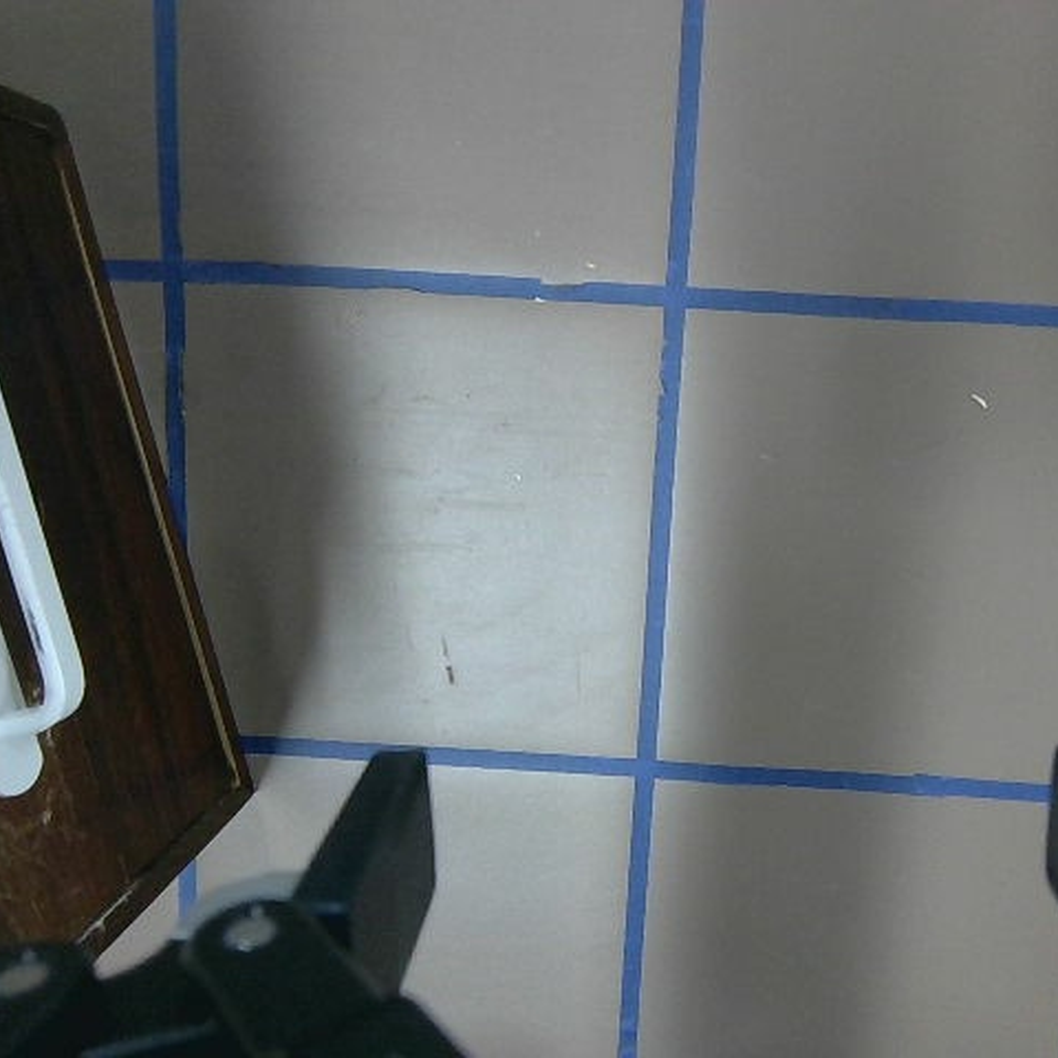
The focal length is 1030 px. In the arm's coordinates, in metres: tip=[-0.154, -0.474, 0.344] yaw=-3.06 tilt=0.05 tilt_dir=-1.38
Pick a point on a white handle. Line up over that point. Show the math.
White handle: pixel (1, 726)
Spot straight below the gripper: (708, 493)
Error right in the picture ≈ -0.240 m
Error up in the picture ≈ -0.055 m
Picture right, in the arm's axes = (cos(yaw), sin(yaw)) = (cos(-3.06), sin(-3.06)) = (-0.997, -0.082)
Picture up, in the arm's axes = (-sin(yaw), cos(yaw)) = (0.082, -0.997)
Move = error right · picture right + error up · picture up = -0.240 · (-0.997, -0.082) + (-0.055) · (0.082, -0.997) = (0.235, 0.075) m
Target = tip + move = (-0.154, -0.474) + (0.235, 0.075) = (0.081, -0.399) m
Length of the move = √(0.235² + 0.075²) = 0.247 m
Already lined up (within 0.02 m)? 0.247 ≥ 0.02, so no
